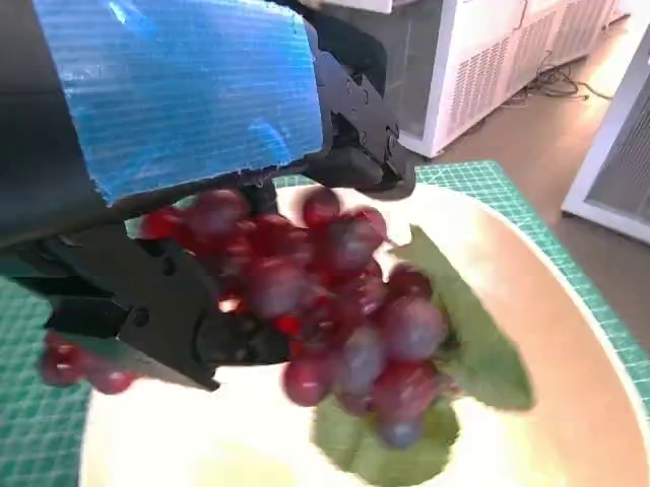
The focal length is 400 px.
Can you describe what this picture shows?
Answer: A black robotic gripper with blue tape on it is over a bunch of red grapes with green leaves on a pale round plate, which sits on a green gridded mat.
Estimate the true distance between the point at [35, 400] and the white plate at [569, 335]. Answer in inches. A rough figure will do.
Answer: Approximately 12 in.
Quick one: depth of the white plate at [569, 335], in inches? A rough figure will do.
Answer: It's about 8 in away.
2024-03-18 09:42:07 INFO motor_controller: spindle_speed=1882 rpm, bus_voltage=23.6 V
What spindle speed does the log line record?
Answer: 1882 rpm
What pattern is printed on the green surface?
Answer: It has a grid of thin, light lines.
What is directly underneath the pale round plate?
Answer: A green mat
